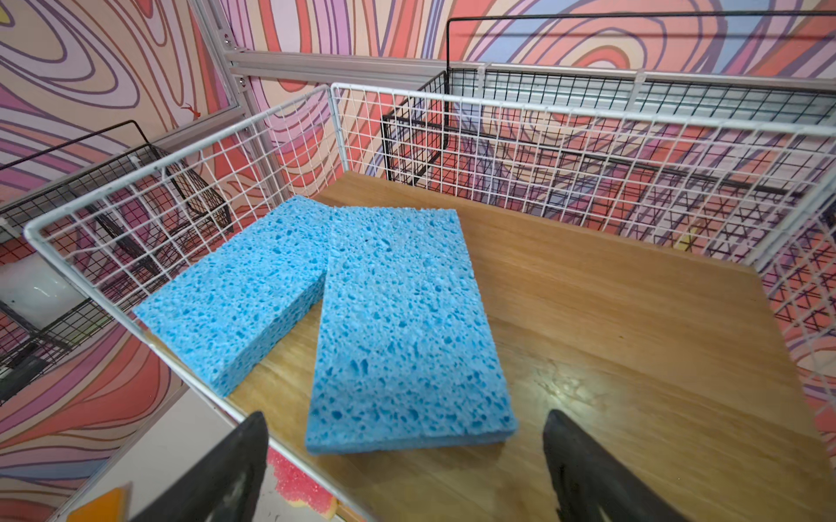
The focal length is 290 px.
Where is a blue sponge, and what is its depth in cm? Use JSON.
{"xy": [410, 386], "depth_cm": 11.2}
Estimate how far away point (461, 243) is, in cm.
16.6
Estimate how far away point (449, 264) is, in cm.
15.5
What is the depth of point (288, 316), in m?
0.152
